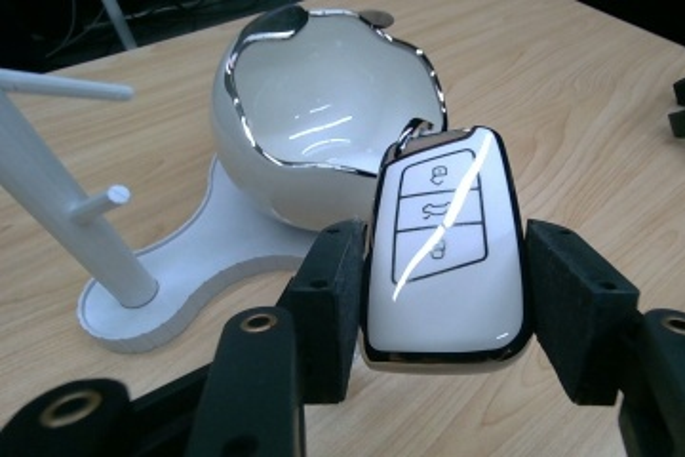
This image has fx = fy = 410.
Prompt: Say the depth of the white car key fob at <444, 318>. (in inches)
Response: Depth: 3.7 in.

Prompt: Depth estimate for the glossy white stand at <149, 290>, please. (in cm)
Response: The depth is 22.2 cm.

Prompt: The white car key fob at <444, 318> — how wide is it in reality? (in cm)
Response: My estimate is 4.1 cm.

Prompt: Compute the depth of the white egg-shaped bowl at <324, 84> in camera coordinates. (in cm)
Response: Somewhere near 27.1 cm.

